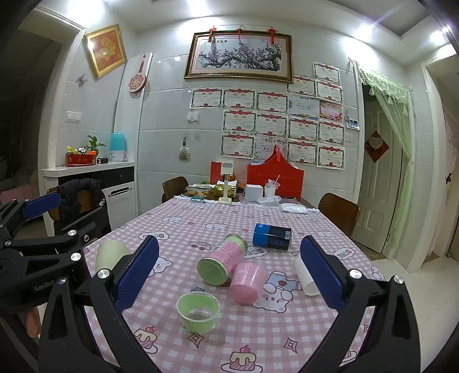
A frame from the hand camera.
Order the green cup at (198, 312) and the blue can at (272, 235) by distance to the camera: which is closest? green cup
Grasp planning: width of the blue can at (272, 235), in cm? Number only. 6.7
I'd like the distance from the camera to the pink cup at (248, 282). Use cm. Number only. 26.9
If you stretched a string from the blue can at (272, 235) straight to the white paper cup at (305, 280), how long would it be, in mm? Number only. 191
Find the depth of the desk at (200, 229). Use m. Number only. 0.598
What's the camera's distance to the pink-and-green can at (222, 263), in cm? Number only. 31.1
